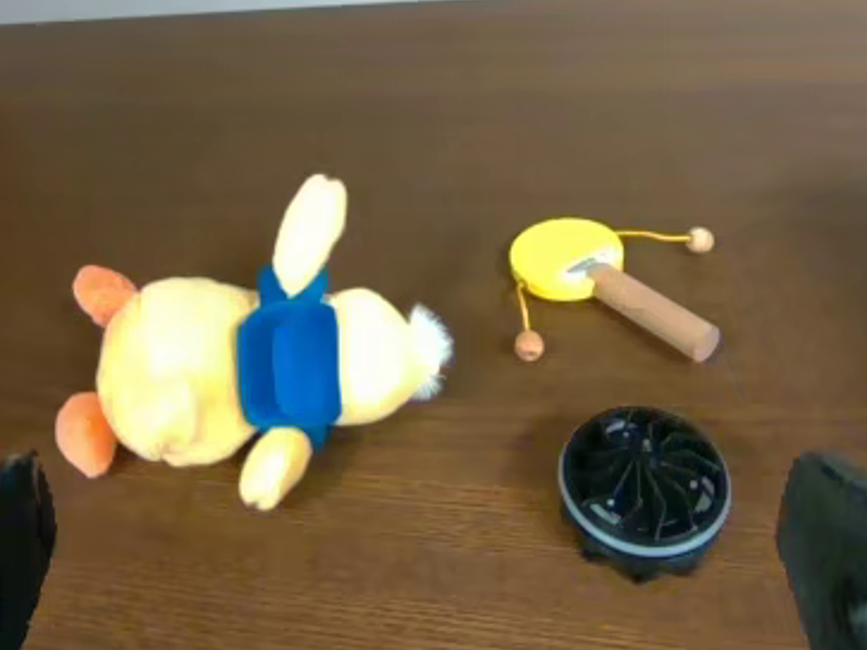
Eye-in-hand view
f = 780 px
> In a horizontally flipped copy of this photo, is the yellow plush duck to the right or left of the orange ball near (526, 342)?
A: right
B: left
A
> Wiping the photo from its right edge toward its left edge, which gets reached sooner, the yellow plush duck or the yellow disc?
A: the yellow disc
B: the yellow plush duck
A
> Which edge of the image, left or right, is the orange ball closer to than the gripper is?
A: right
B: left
A
